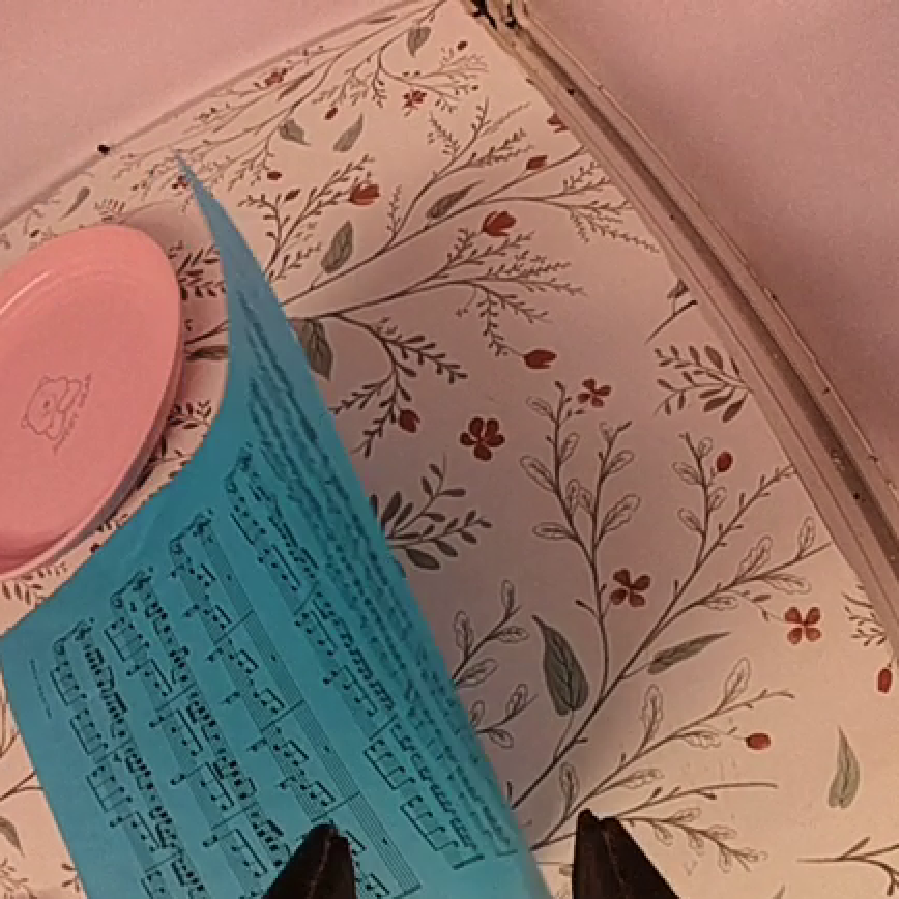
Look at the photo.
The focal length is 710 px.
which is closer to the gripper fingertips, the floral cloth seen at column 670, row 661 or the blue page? The floral cloth
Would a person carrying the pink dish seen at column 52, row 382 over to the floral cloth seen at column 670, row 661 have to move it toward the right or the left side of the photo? Right
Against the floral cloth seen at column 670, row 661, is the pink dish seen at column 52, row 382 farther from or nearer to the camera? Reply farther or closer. Farther
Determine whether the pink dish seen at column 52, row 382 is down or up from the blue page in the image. Up
